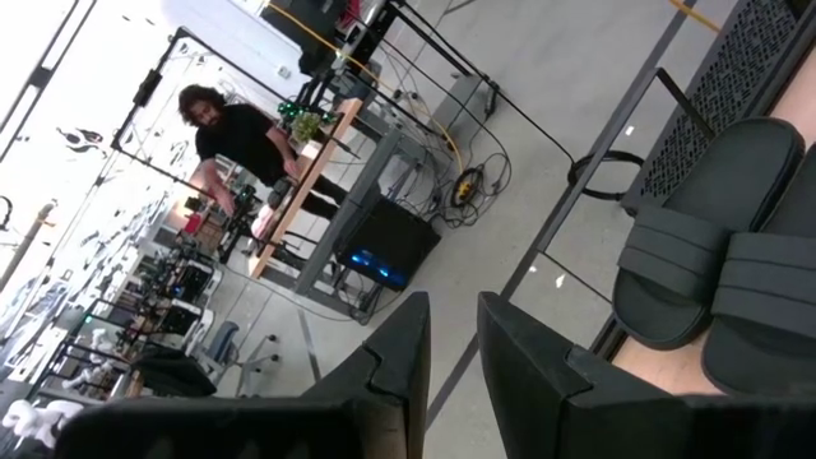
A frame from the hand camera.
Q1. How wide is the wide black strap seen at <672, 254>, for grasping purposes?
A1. 3.4 inches

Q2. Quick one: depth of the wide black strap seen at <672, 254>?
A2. 14.2 inches

